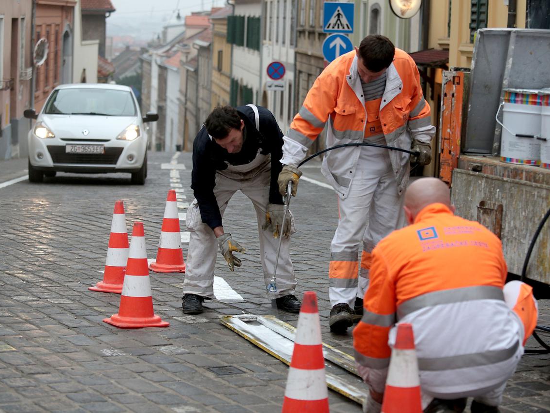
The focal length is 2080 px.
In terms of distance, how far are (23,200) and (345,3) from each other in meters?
12.9

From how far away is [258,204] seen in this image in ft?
44.9

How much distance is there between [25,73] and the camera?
6797cm

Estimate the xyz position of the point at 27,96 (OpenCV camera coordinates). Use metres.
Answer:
(-8.36, -3.73, 70.28)

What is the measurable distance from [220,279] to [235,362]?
17.2 feet

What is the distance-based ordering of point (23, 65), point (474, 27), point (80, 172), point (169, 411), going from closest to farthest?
point (169, 411) → point (80, 172) → point (474, 27) → point (23, 65)

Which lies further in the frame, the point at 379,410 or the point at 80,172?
the point at 80,172

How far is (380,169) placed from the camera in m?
12.6

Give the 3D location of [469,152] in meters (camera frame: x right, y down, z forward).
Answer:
(1.12, -0.31, 11.93)

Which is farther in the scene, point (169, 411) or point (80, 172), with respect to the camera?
point (80, 172)

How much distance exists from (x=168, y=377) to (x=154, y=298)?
4274 mm

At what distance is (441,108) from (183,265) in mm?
5686

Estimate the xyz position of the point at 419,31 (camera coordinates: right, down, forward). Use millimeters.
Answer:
(3380, -4094, 48762)

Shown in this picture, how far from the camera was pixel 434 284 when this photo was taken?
24.9ft

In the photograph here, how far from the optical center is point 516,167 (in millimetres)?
10801

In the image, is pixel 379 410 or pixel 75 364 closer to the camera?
pixel 379 410

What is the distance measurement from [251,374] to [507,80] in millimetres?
2388

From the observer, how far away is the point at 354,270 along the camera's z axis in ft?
40.9

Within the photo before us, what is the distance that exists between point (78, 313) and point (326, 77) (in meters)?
2.40

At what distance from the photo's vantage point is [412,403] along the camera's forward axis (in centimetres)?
740

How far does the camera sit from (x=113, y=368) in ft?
35.0

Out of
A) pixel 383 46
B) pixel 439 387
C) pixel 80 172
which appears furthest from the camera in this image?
pixel 80 172

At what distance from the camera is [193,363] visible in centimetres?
1098
